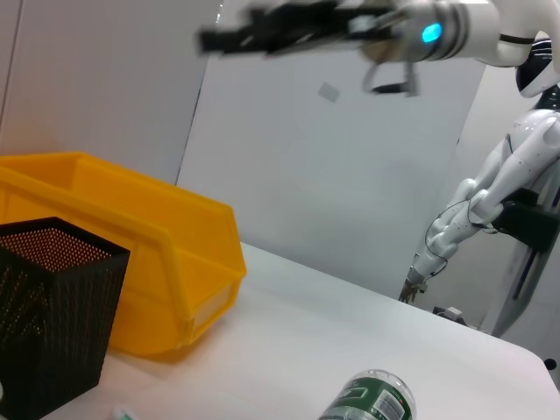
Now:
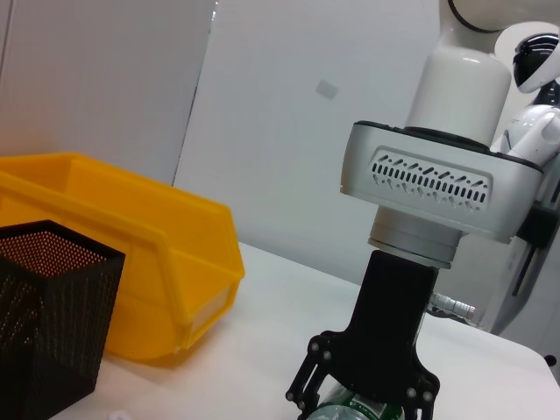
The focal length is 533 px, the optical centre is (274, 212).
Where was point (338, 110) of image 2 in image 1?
[340, 112]
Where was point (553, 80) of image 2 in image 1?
[555, 85]
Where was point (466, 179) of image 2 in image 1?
moved
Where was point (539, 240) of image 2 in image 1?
[539, 244]
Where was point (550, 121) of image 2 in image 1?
[552, 125]
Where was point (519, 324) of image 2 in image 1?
[520, 329]
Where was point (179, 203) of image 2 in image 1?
[182, 203]
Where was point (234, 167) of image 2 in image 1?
[236, 168]
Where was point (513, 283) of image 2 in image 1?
[513, 287]
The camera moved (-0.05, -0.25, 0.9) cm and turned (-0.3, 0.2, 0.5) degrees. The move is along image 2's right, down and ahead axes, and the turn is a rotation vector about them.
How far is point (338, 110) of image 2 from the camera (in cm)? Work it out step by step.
Same point in image 1: (340, 112)
Lens distortion: small
With the camera's turn undone = (340, 112) rotated by (0.3, -0.2, -0.5) degrees = (337, 109)
Shift in x = 337 - 338 = -1 px, too small to triangulate
Depth by eye ≈ 79.9 cm
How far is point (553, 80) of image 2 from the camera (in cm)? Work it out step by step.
Same point in image 1: (555, 85)
Lens distortion: small
With the camera's turn undone = (555, 85) rotated by (0.3, -0.2, -0.5) degrees = (552, 80)
Shift in x = 552 - 553 = -1 px, too small to triangulate
Depth by eye ≈ 191.8 cm
